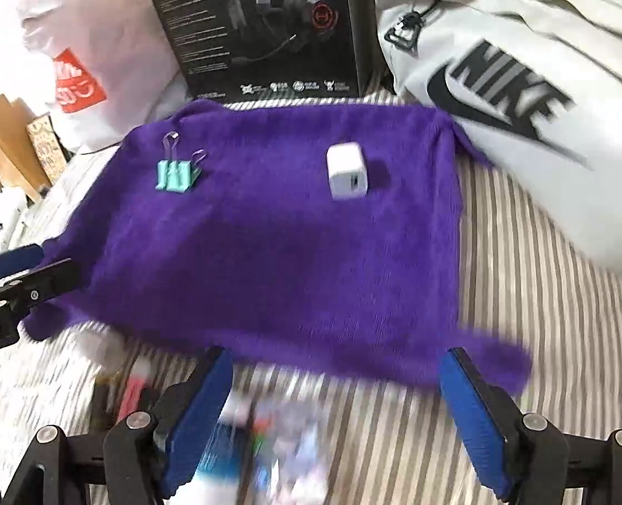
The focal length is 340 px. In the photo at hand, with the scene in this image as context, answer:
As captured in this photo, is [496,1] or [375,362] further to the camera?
[496,1]

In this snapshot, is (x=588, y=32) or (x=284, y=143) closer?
(x=588, y=32)

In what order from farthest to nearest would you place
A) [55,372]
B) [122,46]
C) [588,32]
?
[122,46]
[55,372]
[588,32]

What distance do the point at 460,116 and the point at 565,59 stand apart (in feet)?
0.320

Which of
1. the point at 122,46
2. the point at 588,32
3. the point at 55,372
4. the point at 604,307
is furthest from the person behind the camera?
the point at 122,46

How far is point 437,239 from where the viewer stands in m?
0.192

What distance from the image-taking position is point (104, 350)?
20.5 centimetres

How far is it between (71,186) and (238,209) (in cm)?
30.1

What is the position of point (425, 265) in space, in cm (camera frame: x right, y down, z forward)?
(7.3, 0.8, 20.8)

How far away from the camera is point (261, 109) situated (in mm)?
290

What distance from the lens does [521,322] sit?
0.179 m

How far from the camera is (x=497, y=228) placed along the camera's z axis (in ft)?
0.718

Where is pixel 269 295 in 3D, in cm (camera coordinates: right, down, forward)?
(-2.7, 2.8, 22.2)

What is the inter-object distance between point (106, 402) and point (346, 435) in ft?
0.555

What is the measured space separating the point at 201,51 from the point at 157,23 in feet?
0.234

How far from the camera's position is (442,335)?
5.87 inches

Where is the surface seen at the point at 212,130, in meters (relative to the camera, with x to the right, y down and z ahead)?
(-0.097, -0.118, 0.310)

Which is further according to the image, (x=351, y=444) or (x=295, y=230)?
(x=295, y=230)

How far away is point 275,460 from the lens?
0.163 meters

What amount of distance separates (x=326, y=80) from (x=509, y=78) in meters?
0.199

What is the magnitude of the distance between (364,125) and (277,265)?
0.446 feet

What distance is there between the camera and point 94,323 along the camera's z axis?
0.801ft

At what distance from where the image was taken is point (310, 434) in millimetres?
171
